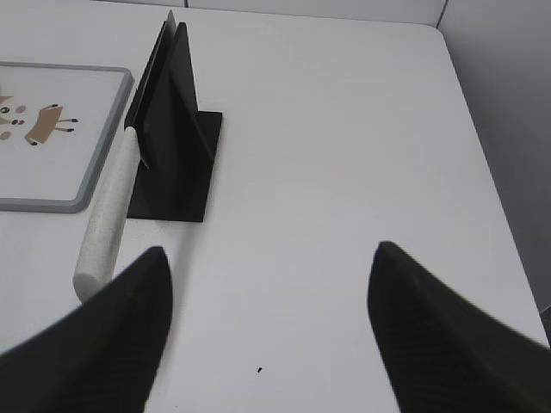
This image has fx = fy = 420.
The spot at pixel <173, 199> and the spot at pixel <468, 122>: which is further from the camera?
[A] the spot at pixel <173, 199> [B] the spot at pixel <468, 122>
=> [B]
Need depth of the spot at pixel <371, 371> from the camera.
[A] 47 millimetres [B] 90 millimetres [C] 335 millimetres [D] 174 millimetres
=> [C]
Depth estimate for the spot at pixel <115, 255>, please.
[A] 276 millimetres [B] 126 millimetres [C] 26 millimetres [D] 58 millimetres
=> [A]
i need the depth for the spot at pixel <266, 215>
[A] 421 millimetres [B] 197 millimetres
=> [A]
depth from camera for the spot at pixel <383, 208>
[A] 159 millimetres [B] 435 millimetres [C] 719 millimetres [D] 263 millimetres
=> [B]
